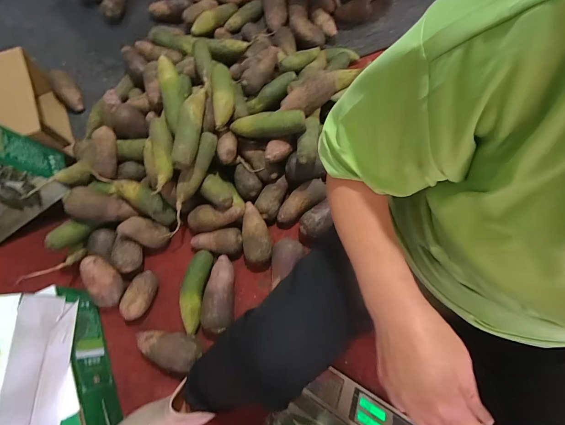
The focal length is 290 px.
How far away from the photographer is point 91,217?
2.404ft

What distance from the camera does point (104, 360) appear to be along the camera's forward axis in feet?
2.227

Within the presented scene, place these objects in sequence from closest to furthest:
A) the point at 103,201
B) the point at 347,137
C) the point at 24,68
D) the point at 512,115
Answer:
the point at 512,115, the point at 347,137, the point at 103,201, the point at 24,68

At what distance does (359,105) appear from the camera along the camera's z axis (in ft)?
0.866

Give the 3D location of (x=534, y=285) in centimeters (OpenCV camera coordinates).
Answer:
(21.9, 6.3, 24.8)

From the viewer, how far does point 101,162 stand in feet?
2.512

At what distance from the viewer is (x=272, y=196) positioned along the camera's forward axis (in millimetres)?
764

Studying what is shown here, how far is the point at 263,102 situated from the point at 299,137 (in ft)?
0.568

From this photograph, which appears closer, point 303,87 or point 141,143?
point 303,87

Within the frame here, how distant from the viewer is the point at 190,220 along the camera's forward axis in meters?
0.781

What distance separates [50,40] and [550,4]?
150.9 centimetres

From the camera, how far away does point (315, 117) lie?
2.605 ft

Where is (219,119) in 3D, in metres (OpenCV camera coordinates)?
(-0.158, -0.233, 0.719)

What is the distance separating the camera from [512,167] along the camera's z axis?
0.192 metres

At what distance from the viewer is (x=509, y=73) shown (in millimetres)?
159

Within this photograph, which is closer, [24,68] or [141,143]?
[141,143]

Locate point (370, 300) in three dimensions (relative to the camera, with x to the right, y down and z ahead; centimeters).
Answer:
(8.2, 8.2, 26.8)

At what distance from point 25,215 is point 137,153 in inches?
13.07

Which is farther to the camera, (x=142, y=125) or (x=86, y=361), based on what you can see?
(x=142, y=125)

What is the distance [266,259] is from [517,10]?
0.634m

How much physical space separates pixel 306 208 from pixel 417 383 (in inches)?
22.23

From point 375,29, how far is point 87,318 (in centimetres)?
128.1

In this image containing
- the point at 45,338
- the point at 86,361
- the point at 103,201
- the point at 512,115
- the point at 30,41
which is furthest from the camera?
the point at 30,41
